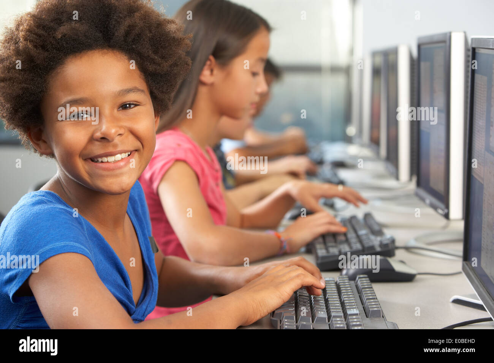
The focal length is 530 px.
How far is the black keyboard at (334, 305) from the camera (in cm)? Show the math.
Edges: (271, 324), (397, 325)
True span ~ 19.0 cm
Span in pixels = sqrt((397 - 271)**2 + (325 - 324)**2) = 126 px
Distance = focal length * true span / span in pixels = 530 * 19.0 / 126 = 79.9 cm
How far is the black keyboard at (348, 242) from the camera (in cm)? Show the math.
Edges: (314, 259), (394, 239)
True span ~ 18.5 cm
Span in pixels = sqrt((394 - 314)**2 + (259 - 239)**2) = 82 px
Distance = focal length * true span / span in pixels = 530 * 18.5 / 82 = 119.6 cm
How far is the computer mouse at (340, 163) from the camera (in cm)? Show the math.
Edges: (330, 163), (347, 163)
True span ~ 8.4 cm
Span in pixels = 347 - 330 = 17 px
Distance = focal length * true span / span in pixels = 530 * 8.4 / 17 = 261.9 cm
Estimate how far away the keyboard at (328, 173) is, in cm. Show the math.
Edges: (316, 176), (345, 182)
True span ~ 12.6 cm
Span in pixels = sqrt((345 - 316)**2 + (182 - 176)**2) = 30 px
Distance = focal length * true span / span in pixels = 530 * 12.6 / 30 = 222.6 cm
